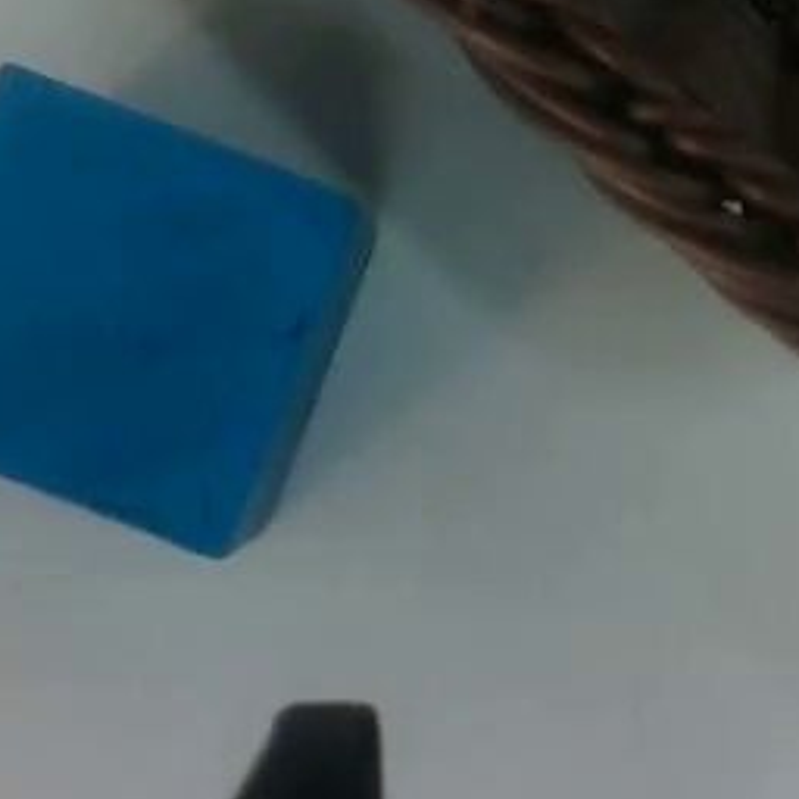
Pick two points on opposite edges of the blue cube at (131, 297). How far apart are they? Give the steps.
Real size ~ 4.8 cm
Opposite edges: (56, 493), (196, 132)
Size in the image = sqrt((196 - 56)**2 + (493 - 132)**2) = 387 px
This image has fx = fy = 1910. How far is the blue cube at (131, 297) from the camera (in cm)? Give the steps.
Depth = focal length * real size / size in the image = 1910 * 4.8 / 387 = 23.7 cm
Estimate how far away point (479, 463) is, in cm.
28.3
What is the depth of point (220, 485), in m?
0.236
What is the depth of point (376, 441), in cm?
28.4
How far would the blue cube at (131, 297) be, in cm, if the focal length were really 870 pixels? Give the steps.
Depth = focal length * real size / size in the image = 870 * 4.8 / 387 = 10.8 cm
